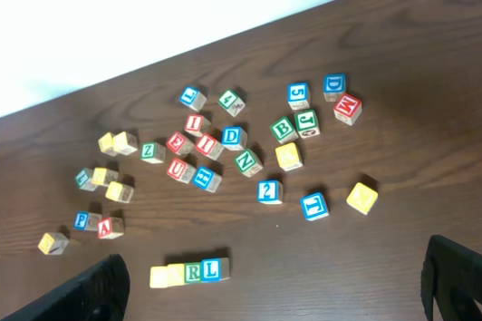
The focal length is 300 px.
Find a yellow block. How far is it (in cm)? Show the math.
Location: (362, 198)
Edges: (356, 208), (369, 187)
Size in the image = √((369 - 356)² + (208 - 187)²) = 25 px
Physical size ≈ 3.2 cm
Depth = focal length × physical size / size in the image = 300 × 3.2 / 25 = 38.4 cm
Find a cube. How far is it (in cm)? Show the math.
Location: (348, 105)
Edges: (342, 120), (354, 97)
Size in the image = √((354 - 342)² + (120 - 97)²) = 26 px
Physical size ≈ 3.7 cm
Depth = focal length × physical size / size in the image = 300 × 3.7 / 26 = 42.7 cm
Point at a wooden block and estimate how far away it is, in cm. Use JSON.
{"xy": [53, 245], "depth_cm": 53.5}
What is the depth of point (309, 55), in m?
0.499
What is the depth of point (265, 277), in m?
0.424
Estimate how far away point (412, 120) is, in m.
0.417
